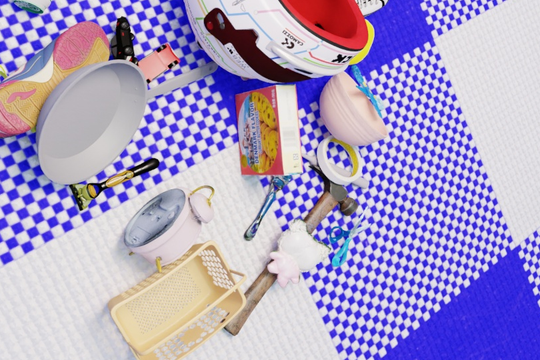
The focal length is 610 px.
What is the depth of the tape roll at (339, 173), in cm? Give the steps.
Edges: (338, 139), (338, 184)
Real size across the line of sight ≈ 8.2 cm
Apparent size = 184 − 139 = 45 px
Distance = focal length × real size / apparent size = 610 × 8.2 / 45 = 111.2 cm
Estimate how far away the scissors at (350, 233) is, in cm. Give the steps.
Edges: (366, 207), (330, 262)
Real size across the line of sight ≈ 12.0 cm
Apparent size = √((366 − 330)² + (262 − 207)²) = 66 px
Distance = focal length × real size / apparent size = 610 × 12.0 / 66 = 110.9 cm
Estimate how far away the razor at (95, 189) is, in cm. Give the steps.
Edges: (72, 194), (159, 165)
Real size across the line of sight ≈ 14.3 cm
Apparent size = √((159 − 72)² + (194 − 165)²) = 92 px
Distance = focal length × real size / apparent size = 610 × 14.3 / 92 = 94.8 cm
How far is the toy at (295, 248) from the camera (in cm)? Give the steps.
Edges: (281, 286), (324, 244)
Real size across the line of sight ≈ 10.3 cm
Apparent size = √((324 − 281)² + (286 − 244)²) = 60 px
Distance = focal length × real size / apparent size = 610 × 10.3 / 60 = 104.7 cm
